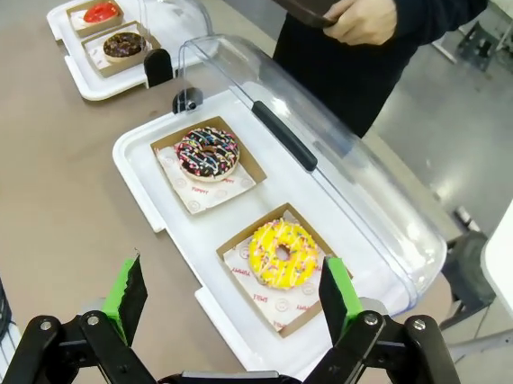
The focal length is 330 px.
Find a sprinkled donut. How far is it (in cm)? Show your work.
Pixel: (208, 152)
Edge pixels: (176, 154), (238, 154)
Size in the image = 238 - 176 = 62 px
Actual size ≈ 9.4 cm
Distance = focal length × actual size / size in the image = 330 × 9.4 / 62 = 50.0 cm
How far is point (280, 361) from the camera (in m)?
0.358
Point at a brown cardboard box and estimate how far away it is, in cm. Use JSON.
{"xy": [87, 31], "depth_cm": 68.3}
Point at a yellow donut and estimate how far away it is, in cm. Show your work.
Pixel: (275, 272)
Edge pixels: (250, 243), (315, 267)
Size in the image = √((315 - 250)² + (267 - 243)²) = 69 px
Actual size ≈ 9.2 cm
Distance = focal length × actual size / size in the image = 330 × 9.2 / 69 = 44.0 cm
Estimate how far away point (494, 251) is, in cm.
47.5
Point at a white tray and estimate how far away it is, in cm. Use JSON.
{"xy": [198, 235], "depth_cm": 45.5}
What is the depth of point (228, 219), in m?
0.472
